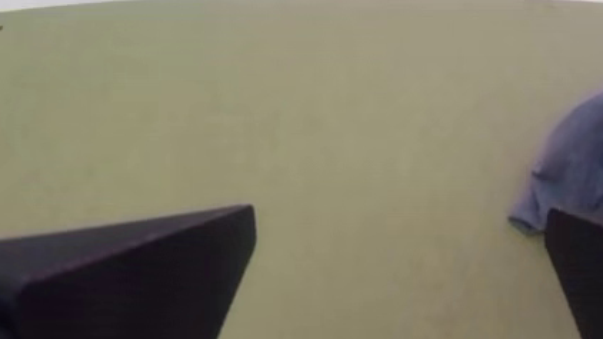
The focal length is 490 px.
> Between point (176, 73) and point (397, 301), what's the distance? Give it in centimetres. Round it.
about 25 centimeters
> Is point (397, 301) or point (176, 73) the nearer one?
point (397, 301)
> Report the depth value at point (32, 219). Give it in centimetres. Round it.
about 33 centimeters
